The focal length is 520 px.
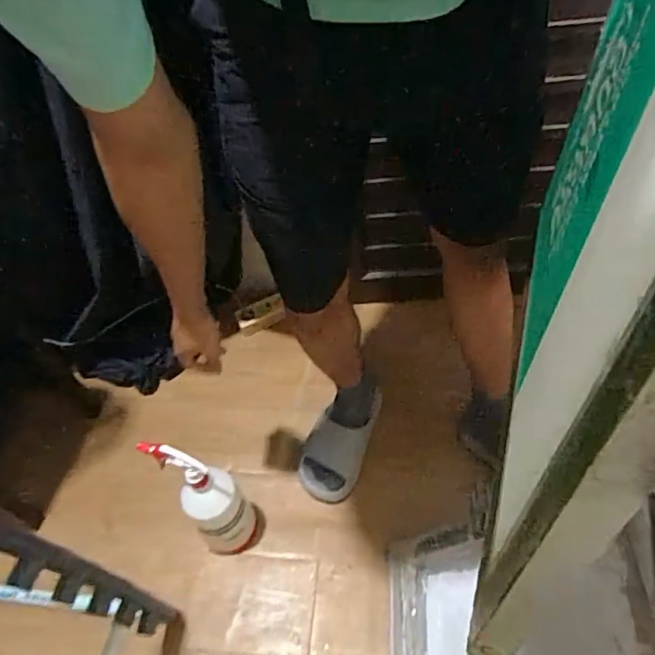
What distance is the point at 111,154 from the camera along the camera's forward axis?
410 mm

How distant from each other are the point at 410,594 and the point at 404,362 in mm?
451

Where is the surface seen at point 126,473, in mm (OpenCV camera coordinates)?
(-405, 293, 1042)

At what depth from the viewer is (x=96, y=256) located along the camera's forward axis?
950mm

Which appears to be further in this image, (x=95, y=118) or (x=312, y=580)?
(x=312, y=580)

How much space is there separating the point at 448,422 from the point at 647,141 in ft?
2.763

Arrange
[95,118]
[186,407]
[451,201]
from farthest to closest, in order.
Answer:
[186,407], [451,201], [95,118]

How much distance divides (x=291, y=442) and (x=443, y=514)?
0.325 meters

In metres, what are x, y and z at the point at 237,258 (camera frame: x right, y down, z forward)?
(-0.204, -0.155, 1.164)

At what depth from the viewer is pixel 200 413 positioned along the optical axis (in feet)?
3.759

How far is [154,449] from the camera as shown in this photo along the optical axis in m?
0.744

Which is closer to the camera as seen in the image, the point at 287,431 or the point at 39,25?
the point at 39,25

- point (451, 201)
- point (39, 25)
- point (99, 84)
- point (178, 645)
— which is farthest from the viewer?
point (178, 645)

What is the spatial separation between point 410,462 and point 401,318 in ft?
1.007

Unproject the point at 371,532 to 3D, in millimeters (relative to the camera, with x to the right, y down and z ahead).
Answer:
(81, 378, 952)

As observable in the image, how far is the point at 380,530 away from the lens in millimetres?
953

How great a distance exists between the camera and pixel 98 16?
11.81 inches

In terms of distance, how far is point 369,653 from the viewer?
81.9 centimetres

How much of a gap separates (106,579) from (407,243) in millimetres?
626

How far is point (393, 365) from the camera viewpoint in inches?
43.81

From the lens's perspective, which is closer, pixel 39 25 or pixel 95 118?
pixel 39 25

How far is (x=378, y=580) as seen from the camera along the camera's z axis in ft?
2.927

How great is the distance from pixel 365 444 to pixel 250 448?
0.776 feet
